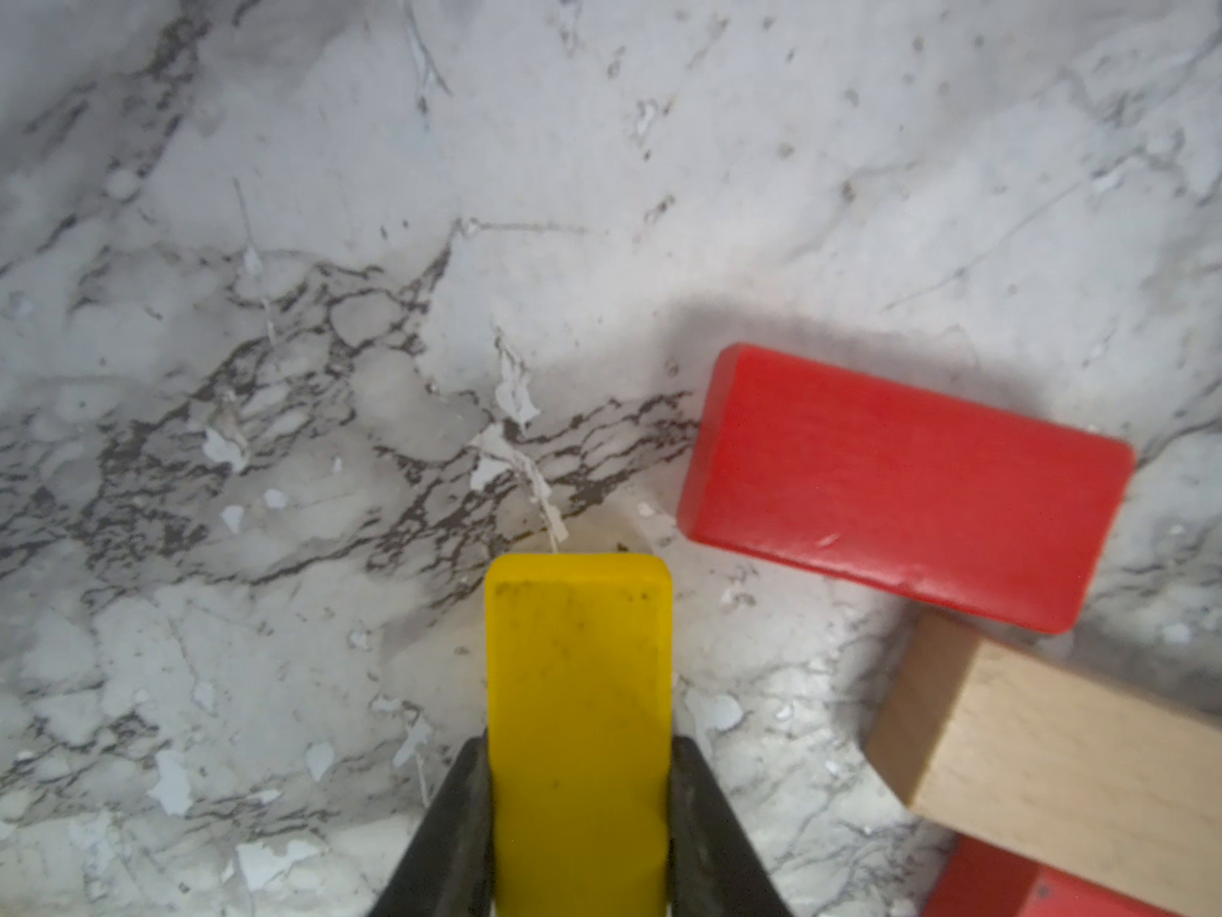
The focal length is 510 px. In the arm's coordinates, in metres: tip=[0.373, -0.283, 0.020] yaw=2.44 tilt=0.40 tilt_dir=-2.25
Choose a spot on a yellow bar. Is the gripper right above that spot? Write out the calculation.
Yellow bar: at (580, 674)
Spot straight below the gripper: (566, 757)
Gap right in the image ≈ 0.002 m
Gap up in the image ≈ 0.020 m
Image right, in the arm's axes = (cos(yaw), sin(yaw)) = (cos(2.44), sin(2.44)) = (-0.764, 0.645)
Image up, in the arm's axes = (-sin(yaw), cos(yaw)) = (-0.645, -0.764)
Move = gap right × image right + gap up × image up = 0.002 × (-0.764, 0.645) + 0.020 × (-0.645, -0.764) = (-0.014, -0.014) m
New position = tip + move = (0.373, -0.283) + (-0.014, -0.014) = (0.359, -0.297) m
Length of the move = √((-0.014)² + (-0.014)²) = 0.01980 m
Lined up (within 0.02 m)? 0.01980 < 0.02, so yes
